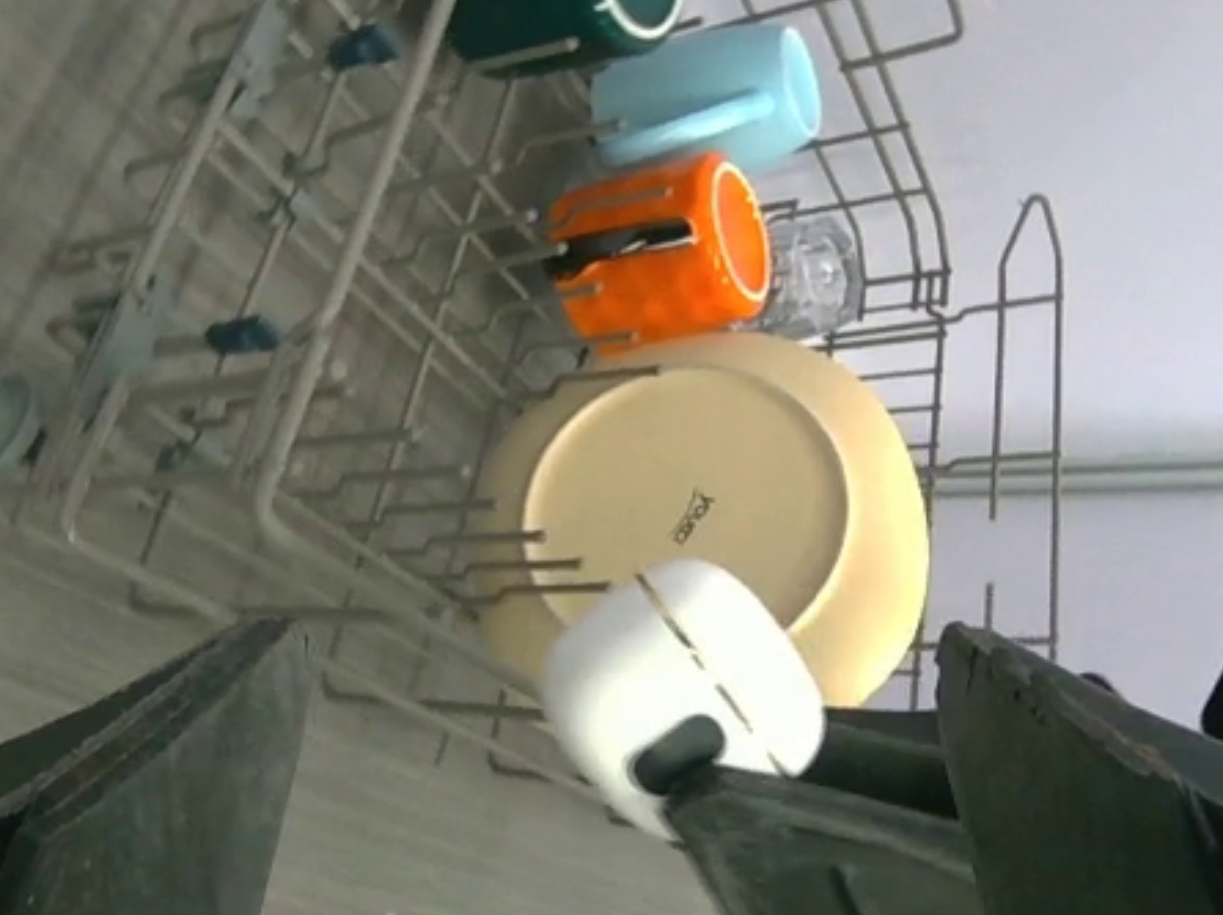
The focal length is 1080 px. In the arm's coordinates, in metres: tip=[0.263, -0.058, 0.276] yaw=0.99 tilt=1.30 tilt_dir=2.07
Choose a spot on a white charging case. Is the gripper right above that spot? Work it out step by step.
White charging case: at (677, 647)
Where the gripper would land: left of the picture
Offset right in the picture ≈ 0.039 m
Offset up in the picture ≈ -0.002 m
Picture right, in the arm's axes = (cos(yaw), sin(yaw)) = (cos(0.99), sin(0.99)) = (0.549, 0.836)
Picture up, in the arm's axes = (-sin(yaw), cos(yaw)) = (-0.836, 0.549)
Move = offset right × picture right + offset up × picture up = 0.039 × (0.549, 0.836) + (-0.002) × (-0.836, 0.549) = (0.023, 0.032) m
Goal = tip + move = (0.263, -0.058) + (0.023, 0.032) = (0.286, -0.026) m
Distance to move = √(0.023² + 0.032²) = 0.039 m
Lined up (within 0.02 m)? 0.039 ≥ 0.02, so no
